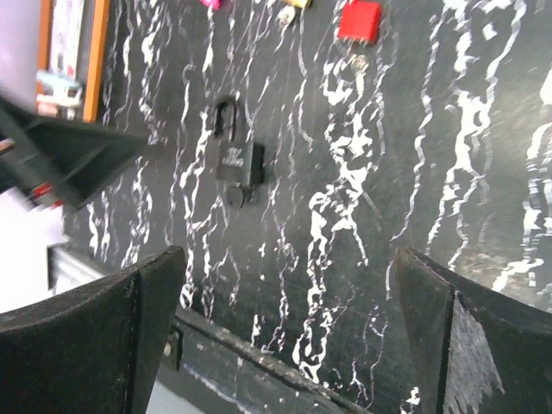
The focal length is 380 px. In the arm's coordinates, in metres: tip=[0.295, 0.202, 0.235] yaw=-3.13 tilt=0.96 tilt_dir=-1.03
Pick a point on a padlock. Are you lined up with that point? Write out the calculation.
Padlock: pixel (356, 34)
Going straight down, the gripper lands at: (439, 212)
Error right in the image ≈ -0.069 m
Error up in the image ≈ 0.158 m
Image right, in the arm's axes = (cos(yaw), sin(yaw)) = (cos(-3.13), sin(-3.13)) = (-1.000, -0.012)
Image up, in the arm's axes = (-sin(yaw), cos(yaw)) = (0.012, -1.000)
Move = error right × image right + error up × image up = -0.069 × (-1.000, -0.012) + 0.158 × (0.012, -1.000) = (0.071, -0.157) m
Goal = tip + move = (0.295, 0.202) + (0.071, -0.157) = (0.366, 0.045) m
Distance to move = √(0.071² + (-0.157)²) = 0.172 m
Lined up (within 0.02 m)? 0.172 ≥ 0.02, so no
